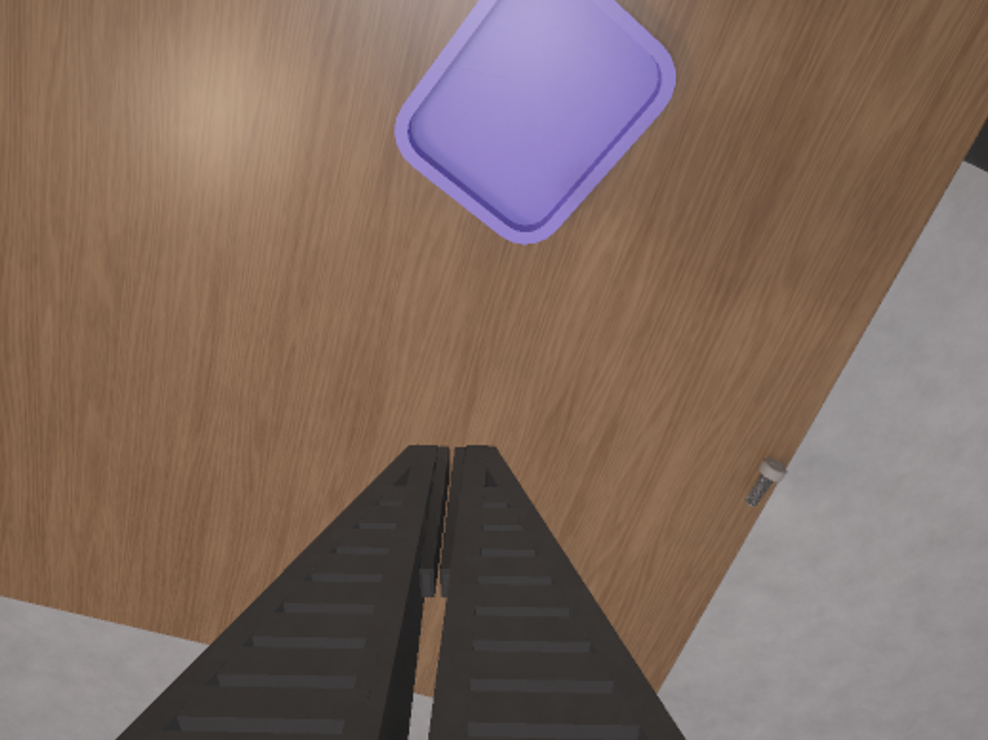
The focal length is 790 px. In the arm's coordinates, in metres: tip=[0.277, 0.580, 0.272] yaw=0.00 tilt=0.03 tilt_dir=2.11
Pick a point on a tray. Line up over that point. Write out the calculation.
Tray: at (533, 97)
Spot straight below the gripper: (508, 114)
Offset right in the image ~ 0.012 m
Offset up in the image ~ 0.007 m
Image right, in the arm's axes = (cos(yaw), sin(yaw)) = (cos(0.00), sin(0.00)) = (1.000, 0.000)
Image up, in the arm's axes = (-sin(yaw), cos(yaw)) = (0.000, 1.000)
Move = offset right * image right + offset up * image up = 0.012 * (1.000, 0.000) + 0.007 * (0.000, 1.000) = (0.012, 0.007) m
Target = tip + move = (0.277, 0.580) + (0.012, 0.007) = (0.289, 0.587) m
Distance to move = sqrt(0.012**2 + 0.007**2) = 0.014 m
Lined up already (within 0.02 m)? 0.014 < 0.02, so yes
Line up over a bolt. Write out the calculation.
Bolt: at (766, 480)
Spot straight below the gripper: (508, 114)
Offset right in the image ~ 0.156 m
Offset up in the image ~ -0.212 m
Image right, in the arm's axes = (cos(yaw), sin(yaw)) = (cos(0.00), sin(0.00)) = (1.000, 0.000)
Image up, in the arm's axes = (-sin(yaw), cos(yaw)) = (0.000, 1.000)
Move = offset right * image right + offset up * image up = 0.156 * (1.000, 0.000) + (-0.212) * (0.000, 1.000) = (0.156, -0.212) m
Target = tip + move = (0.277, 0.580) + (0.156, -0.212) = (0.433, 0.368) m
Distance to move = sqrt(0.156**2 + (-0.212)**2) = 0.263 m
Lined up already (within 0.02 m)? 0.263 >= 0.02, so no
